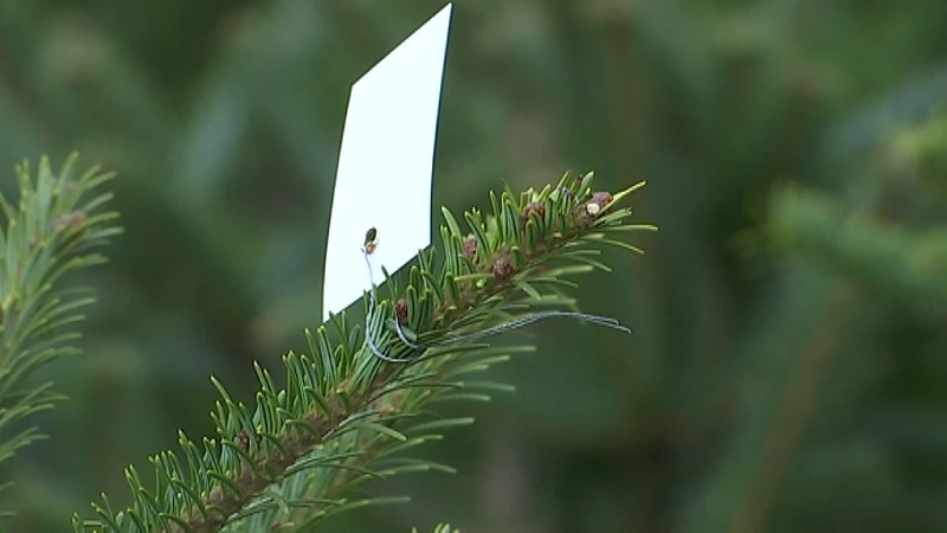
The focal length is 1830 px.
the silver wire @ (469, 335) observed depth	64.8 cm
